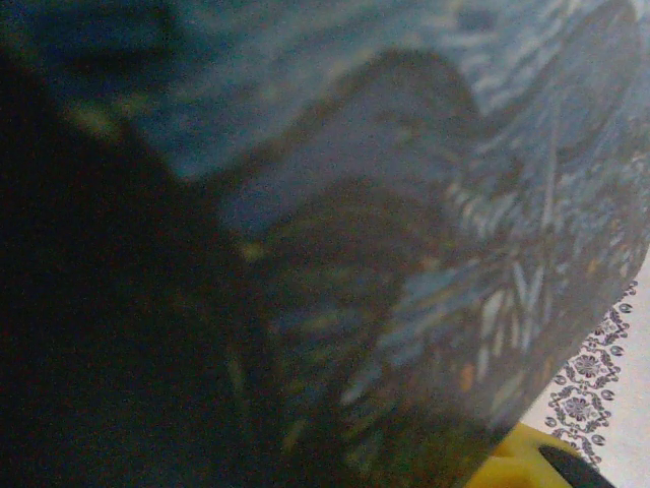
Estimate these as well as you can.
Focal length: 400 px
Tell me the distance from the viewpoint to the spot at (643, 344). I'd estimate 51.7 centimetres.
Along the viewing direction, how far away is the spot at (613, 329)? Close to 53.8 centimetres.
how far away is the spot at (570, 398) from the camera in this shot Roughly 54.5 centimetres from the viewpoint.
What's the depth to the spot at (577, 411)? I'd estimate 53.6 centimetres.
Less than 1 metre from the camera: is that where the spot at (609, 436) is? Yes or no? Yes
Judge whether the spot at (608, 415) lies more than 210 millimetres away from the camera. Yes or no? Yes
